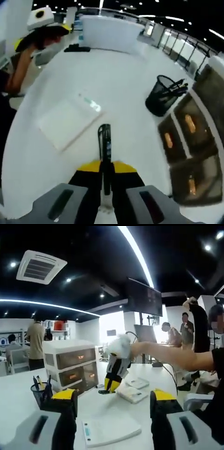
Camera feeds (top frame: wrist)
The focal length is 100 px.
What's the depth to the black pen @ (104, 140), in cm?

12.0 cm

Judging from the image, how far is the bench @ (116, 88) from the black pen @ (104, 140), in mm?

225 mm

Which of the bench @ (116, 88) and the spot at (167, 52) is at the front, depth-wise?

the bench @ (116, 88)

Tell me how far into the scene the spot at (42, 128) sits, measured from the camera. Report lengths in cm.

17.3 cm

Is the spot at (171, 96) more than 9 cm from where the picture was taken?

yes

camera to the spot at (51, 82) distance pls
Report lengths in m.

0.281 m

